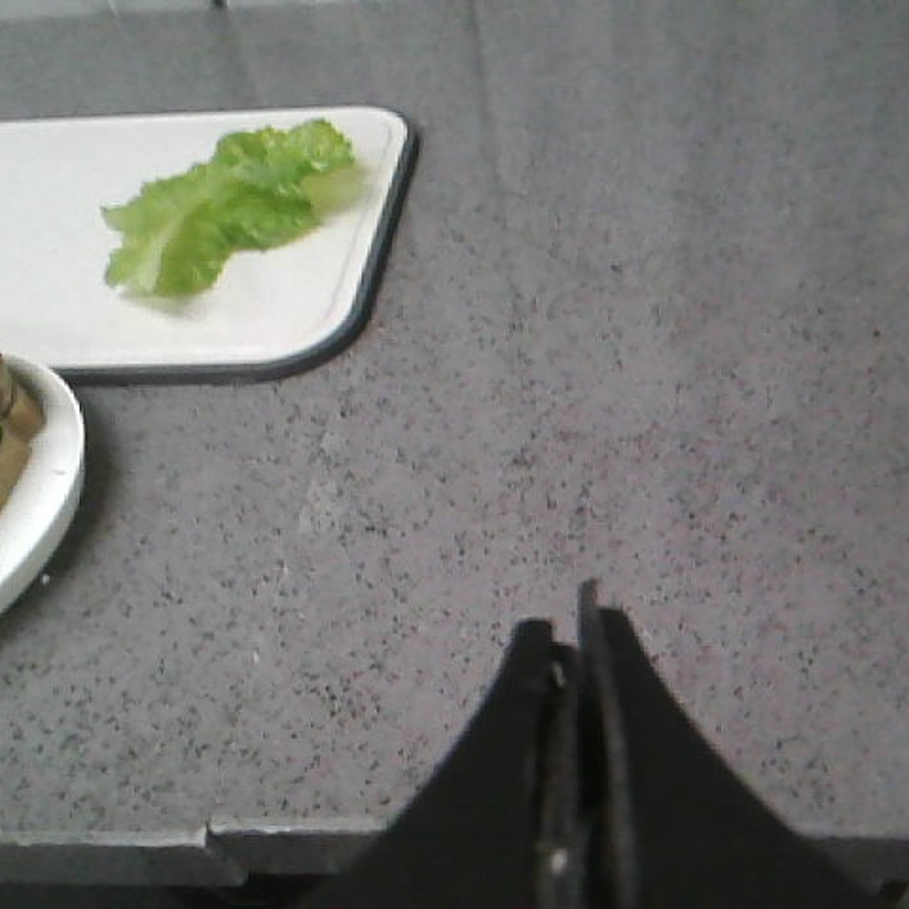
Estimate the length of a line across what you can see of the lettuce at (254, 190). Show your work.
True span ≈ 14.0 cm
Edges: (104, 274), (346, 140)
Span in pixels = √((346 - 104)² + (274 - 140)²) = 277 px
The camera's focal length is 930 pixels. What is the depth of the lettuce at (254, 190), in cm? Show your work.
Distance = focal length · true span / span in pixels = 930 · 14.0 / 277 = 47.0 cm
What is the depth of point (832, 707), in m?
0.292
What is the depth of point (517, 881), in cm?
6.3
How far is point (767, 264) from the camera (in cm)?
44.8
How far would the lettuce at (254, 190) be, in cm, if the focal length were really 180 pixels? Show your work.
Distance = focal length · true span / span in pixels = 180 · 14.0 / 277 = 9.1 cm
